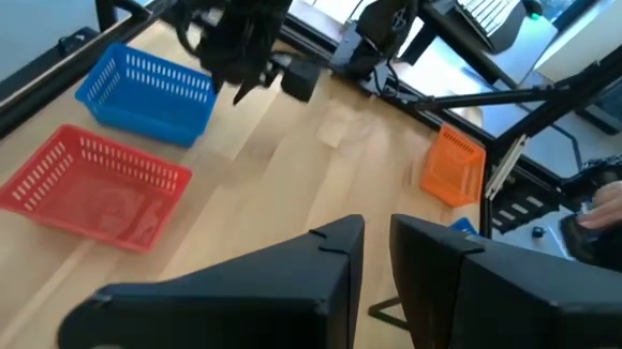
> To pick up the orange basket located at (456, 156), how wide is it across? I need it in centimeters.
12.6 cm
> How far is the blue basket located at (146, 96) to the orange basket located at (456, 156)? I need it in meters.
0.606 m
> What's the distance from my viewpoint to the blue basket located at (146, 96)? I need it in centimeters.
53.4 cm
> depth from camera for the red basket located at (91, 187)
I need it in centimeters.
43.5 cm
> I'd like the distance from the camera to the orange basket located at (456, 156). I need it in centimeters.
76.6 cm
